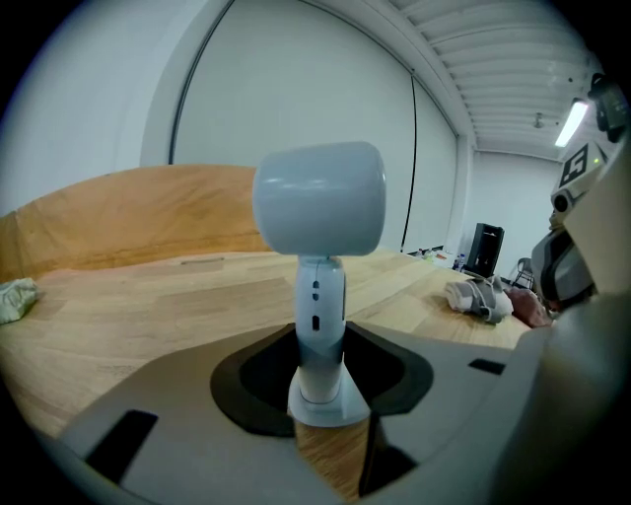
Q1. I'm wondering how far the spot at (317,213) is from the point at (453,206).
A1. 123.1 inches

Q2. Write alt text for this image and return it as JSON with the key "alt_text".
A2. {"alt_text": "Fisheye view from a gripper camera of a pale device with a rounded head and slim handle, above a wooden tabletop in a white-walled room."}

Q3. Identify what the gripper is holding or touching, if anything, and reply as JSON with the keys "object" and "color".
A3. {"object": "device with a rounded cylindrical head on a slim handle", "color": "white"}

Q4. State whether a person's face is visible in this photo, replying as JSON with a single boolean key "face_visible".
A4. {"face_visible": false}

